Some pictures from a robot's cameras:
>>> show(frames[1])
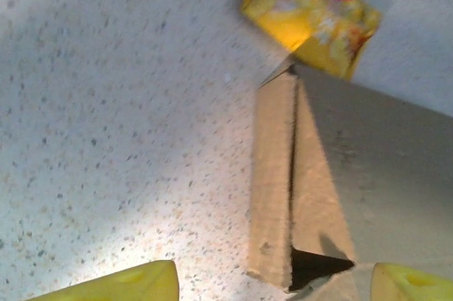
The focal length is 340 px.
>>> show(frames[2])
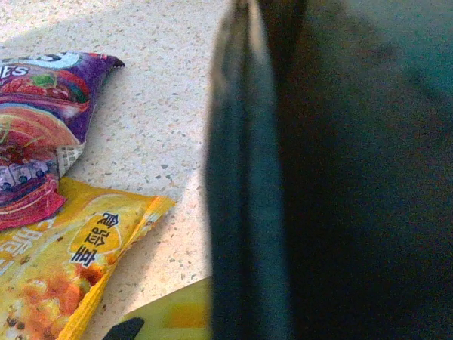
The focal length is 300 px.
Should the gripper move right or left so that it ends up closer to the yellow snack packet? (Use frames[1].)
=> right
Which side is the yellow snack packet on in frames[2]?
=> left
